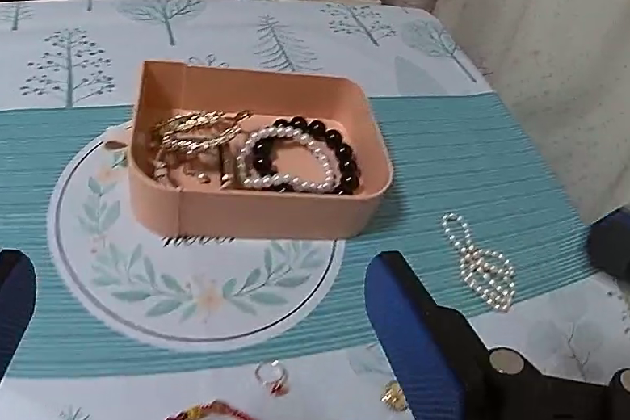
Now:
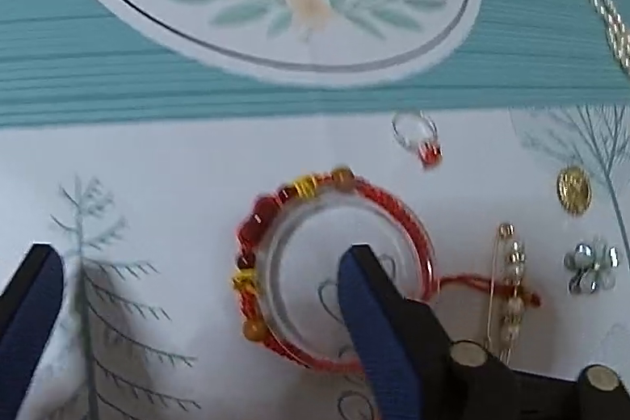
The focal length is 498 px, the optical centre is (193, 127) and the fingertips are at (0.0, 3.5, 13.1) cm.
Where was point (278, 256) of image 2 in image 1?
out of view
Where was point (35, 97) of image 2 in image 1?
[40, 360]
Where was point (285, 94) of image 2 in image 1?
[187, 358]
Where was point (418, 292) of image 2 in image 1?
out of view
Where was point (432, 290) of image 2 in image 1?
out of view
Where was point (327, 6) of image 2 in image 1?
[220, 297]
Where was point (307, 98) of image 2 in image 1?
[201, 359]
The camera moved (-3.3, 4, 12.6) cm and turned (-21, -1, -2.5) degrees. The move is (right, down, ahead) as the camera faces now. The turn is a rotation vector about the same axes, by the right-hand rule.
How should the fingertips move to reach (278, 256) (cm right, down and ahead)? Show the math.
Same point in image 1: out of view, so can't triangulate
Estimated depth: about 14.0 cm
Right of the camera = (x - centre x) * depth / focal length = (278 - 193) * 14.0 / 498 = 2.4 cm
Down from the camera = (y - centre y) * depth / focal length = (256 - 127) * 14.0 / 498 = 3.6 cm
Offset = (right, down, depth) - fingertips = (2.4, 3.6, 14.0) - (0.0, 3.5, 13.1) = (2.4, 0.1, 0.9) cm
Is that point where the fingertips would close? maybe
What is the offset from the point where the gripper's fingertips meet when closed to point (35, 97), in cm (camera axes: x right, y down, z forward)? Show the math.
Same point in image 1: (40, 360)
Lens distortion: too large to triangulate
Estimated depth: about 15.7 cm
Right of the camera: about -5.2 cm
Down from the camera: about -1.0 cm
Offset = (right, down, depth) - fingertips = (-5.2, -1.0, 15.7) - (0.0, 3.5, 13.1) = (-5.2, -4.5, 2.6) cm
Is that point where the fingertips would close? no
